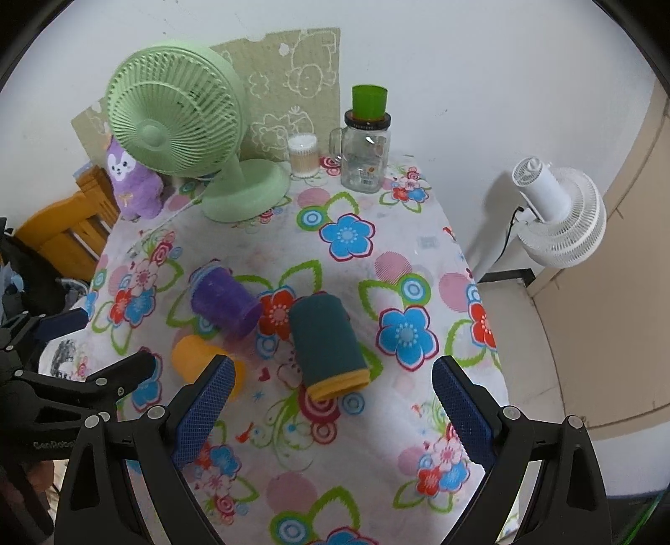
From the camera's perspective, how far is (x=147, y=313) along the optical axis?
0.331m

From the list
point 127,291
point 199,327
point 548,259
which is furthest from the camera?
point 548,259

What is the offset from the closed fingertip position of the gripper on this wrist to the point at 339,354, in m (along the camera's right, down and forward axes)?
(0.005, 0.030, 0.117)

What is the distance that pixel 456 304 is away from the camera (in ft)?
1.076

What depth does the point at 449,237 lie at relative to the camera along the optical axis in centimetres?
38.7

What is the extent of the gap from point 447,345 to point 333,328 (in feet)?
0.498

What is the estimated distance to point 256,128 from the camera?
1.410ft

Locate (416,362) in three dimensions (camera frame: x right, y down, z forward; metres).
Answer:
(0.100, 0.091, 0.292)

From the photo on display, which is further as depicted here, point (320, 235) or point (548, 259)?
point (548, 259)

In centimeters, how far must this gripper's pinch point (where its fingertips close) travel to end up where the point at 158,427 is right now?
9.1

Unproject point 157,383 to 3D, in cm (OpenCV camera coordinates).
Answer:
(-24.3, 13.4, 27.8)

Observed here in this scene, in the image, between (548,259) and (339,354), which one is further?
(548,259)

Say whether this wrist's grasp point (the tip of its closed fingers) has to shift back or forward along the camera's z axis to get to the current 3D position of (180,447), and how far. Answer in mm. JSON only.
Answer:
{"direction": "back", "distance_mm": 70}

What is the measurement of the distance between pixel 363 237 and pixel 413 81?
342mm

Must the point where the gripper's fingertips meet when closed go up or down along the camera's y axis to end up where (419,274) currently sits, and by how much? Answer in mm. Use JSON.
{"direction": "up", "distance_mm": 54}

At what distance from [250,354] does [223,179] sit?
33.4 centimetres

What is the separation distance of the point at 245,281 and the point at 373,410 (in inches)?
9.55

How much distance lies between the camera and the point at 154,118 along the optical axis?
190mm

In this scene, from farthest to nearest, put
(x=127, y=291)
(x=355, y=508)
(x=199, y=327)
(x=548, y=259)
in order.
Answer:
(x=548, y=259) > (x=127, y=291) > (x=199, y=327) > (x=355, y=508)

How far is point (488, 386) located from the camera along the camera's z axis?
268 mm

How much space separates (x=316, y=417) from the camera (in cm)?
26.4

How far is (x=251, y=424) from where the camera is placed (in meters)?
0.259

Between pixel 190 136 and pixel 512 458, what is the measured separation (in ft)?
1.164

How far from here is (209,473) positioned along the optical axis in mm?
224

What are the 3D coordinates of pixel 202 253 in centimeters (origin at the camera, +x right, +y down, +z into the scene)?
(-21.5, -5.5, 38.3)

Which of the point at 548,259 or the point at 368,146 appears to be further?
the point at 548,259

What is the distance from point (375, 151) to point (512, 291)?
121.5 cm
